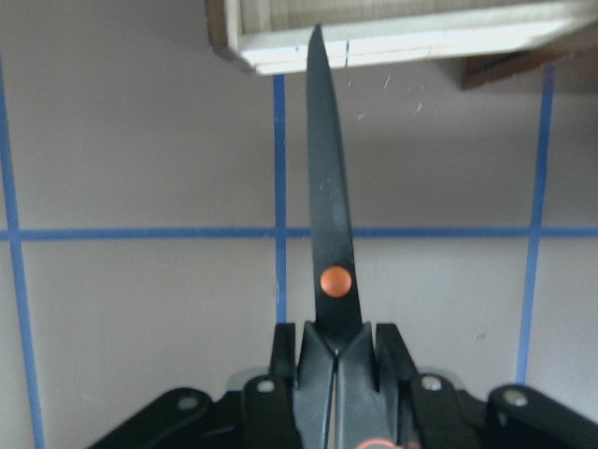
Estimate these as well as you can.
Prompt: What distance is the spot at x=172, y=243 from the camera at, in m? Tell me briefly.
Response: Measured from the camera, the spot at x=172, y=243 is 0.394 m away.

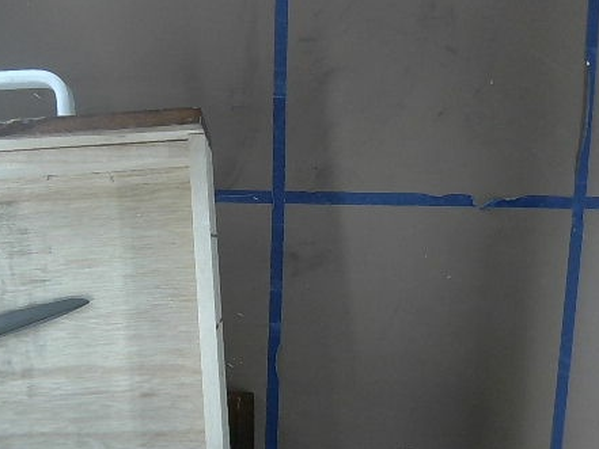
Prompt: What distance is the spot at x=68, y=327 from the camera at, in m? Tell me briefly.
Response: Measured from the camera, the spot at x=68, y=327 is 0.373 m away.

